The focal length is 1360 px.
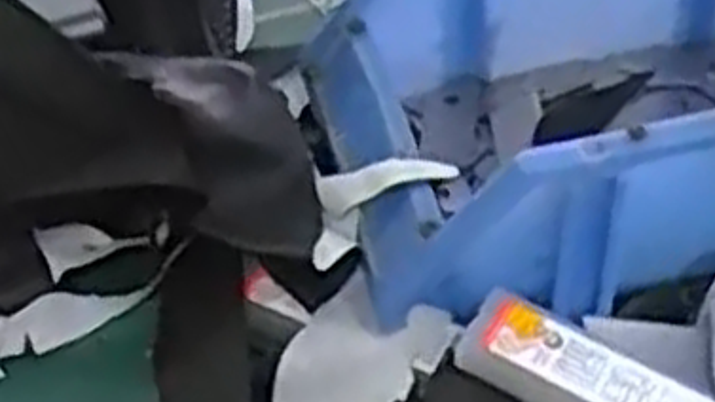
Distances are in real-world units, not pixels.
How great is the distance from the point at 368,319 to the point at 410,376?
2.0 centimetres

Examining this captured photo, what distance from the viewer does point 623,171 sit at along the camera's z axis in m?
0.36

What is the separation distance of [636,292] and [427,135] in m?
0.10

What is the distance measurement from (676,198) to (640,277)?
0.04 m

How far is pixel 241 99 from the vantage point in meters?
0.42

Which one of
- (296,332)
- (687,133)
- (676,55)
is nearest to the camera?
(687,133)

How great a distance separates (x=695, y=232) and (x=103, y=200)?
0.609 ft

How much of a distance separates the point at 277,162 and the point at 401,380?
0.248 feet

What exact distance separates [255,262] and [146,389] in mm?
49

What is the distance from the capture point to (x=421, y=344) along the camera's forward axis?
1.293 ft

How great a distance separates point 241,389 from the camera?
1.307ft

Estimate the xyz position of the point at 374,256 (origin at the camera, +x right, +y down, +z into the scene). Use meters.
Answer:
(0.005, 0.016, 0.400)

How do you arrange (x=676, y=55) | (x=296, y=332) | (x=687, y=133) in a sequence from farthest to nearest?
(x=676, y=55), (x=296, y=332), (x=687, y=133)

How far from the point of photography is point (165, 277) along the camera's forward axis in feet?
1.40

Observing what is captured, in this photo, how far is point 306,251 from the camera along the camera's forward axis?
391 millimetres

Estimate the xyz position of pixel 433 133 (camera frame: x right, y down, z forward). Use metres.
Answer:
(0.026, -0.023, 0.467)

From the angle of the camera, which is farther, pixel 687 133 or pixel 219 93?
pixel 219 93

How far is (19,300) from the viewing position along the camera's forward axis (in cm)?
42.6

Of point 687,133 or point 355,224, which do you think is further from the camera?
point 355,224

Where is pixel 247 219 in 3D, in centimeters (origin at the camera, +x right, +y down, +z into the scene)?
(-3.2, 0.5, 39.4)

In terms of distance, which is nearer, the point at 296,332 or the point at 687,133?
the point at 687,133

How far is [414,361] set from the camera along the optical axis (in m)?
0.39

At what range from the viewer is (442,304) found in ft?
1.30
